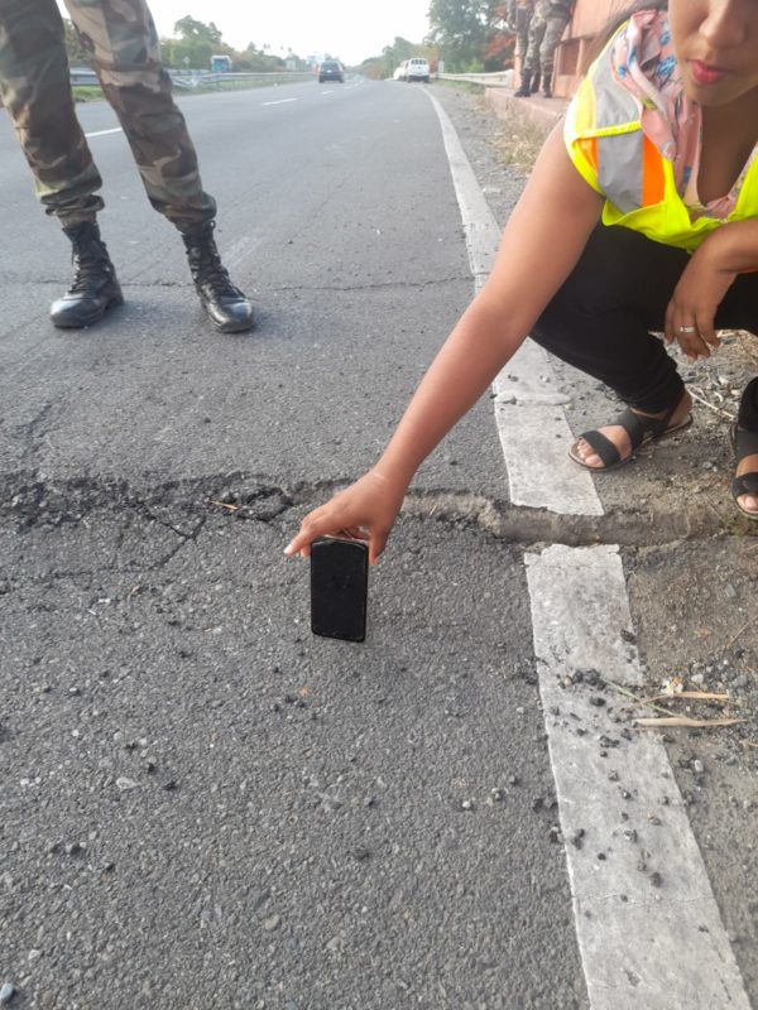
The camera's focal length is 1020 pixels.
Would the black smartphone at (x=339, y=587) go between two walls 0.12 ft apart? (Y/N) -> N
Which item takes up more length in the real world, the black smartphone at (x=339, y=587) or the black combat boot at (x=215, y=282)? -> black combat boot
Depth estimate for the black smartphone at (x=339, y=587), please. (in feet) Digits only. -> 4.4
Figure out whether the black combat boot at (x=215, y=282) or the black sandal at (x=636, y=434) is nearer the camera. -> black sandal
